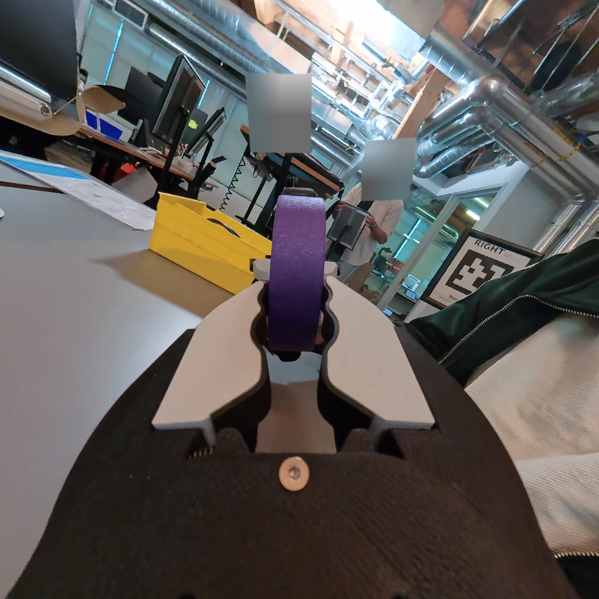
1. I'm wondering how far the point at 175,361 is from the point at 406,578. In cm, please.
7.2
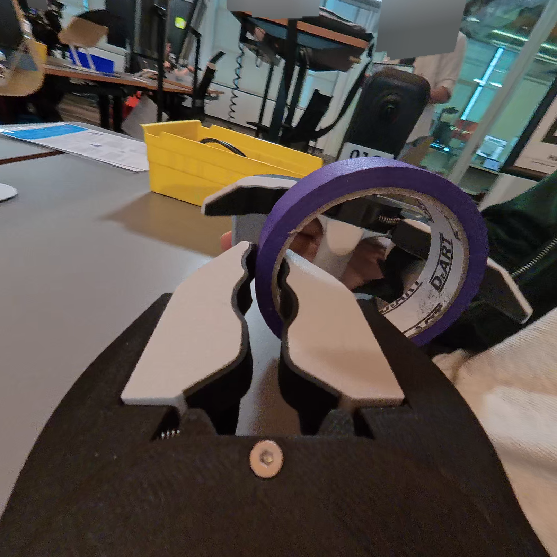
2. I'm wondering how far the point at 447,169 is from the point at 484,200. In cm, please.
152.6
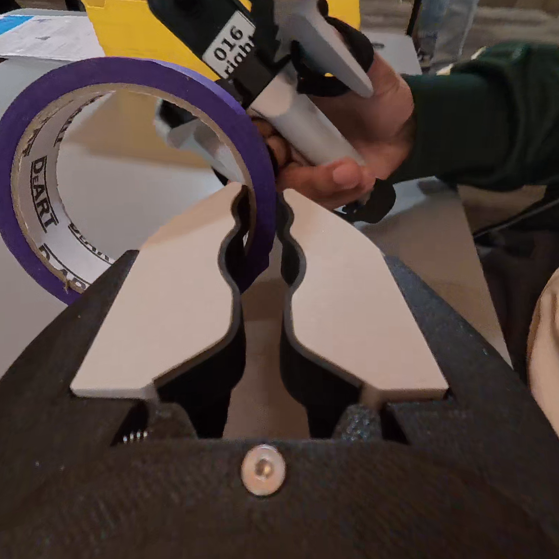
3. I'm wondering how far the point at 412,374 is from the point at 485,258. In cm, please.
34.6
